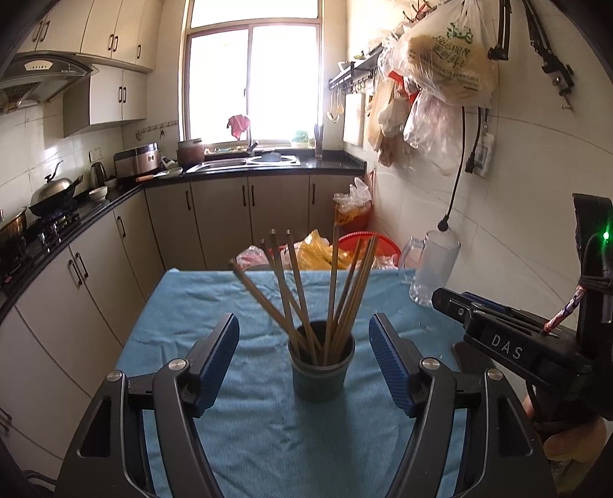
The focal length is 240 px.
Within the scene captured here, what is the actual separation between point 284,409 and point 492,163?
681 millimetres

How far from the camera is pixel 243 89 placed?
152.7cm

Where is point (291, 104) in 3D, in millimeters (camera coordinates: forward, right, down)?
(1635, -108, -1227)

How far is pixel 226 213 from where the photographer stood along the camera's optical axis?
141.4cm

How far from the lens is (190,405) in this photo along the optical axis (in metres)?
0.064

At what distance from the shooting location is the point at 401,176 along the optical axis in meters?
0.919

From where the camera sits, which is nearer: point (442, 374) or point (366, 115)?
point (442, 374)

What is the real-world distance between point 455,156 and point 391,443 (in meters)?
0.682

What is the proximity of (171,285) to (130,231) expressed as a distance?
0.983 m

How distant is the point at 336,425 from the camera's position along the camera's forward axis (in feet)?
0.854

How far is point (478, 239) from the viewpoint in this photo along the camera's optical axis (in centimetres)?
50.8

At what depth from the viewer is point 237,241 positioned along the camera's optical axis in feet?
5.022

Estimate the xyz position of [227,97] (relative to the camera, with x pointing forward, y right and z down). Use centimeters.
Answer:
(155.1, -64.3, -129.9)

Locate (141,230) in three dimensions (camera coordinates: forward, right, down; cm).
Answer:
(125.3, -105.2, -16.3)

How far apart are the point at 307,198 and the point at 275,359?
3.882 ft

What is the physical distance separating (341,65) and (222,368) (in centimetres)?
155.2

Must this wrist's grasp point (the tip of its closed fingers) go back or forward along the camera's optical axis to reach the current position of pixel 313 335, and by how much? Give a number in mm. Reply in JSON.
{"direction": "forward", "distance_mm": 168}

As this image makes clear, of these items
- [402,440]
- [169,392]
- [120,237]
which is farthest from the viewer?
[120,237]

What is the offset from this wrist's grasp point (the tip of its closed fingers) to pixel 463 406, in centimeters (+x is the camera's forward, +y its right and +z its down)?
(-6.9, 6.2, 2.4)

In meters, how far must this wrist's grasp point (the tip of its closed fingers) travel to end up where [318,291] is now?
0.381

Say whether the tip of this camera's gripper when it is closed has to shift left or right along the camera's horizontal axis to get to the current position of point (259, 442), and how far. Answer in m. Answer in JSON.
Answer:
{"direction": "left", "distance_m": 0.060}

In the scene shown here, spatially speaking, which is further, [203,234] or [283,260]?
[203,234]

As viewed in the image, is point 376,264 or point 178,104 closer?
point 376,264

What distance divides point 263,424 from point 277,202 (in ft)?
4.232

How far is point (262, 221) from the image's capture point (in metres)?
1.473

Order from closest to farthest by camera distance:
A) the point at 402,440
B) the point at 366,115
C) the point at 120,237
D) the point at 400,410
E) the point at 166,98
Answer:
the point at 402,440
the point at 400,410
the point at 120,237
the point at 366,115
the point at 166,98

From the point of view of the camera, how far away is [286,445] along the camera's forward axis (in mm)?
233
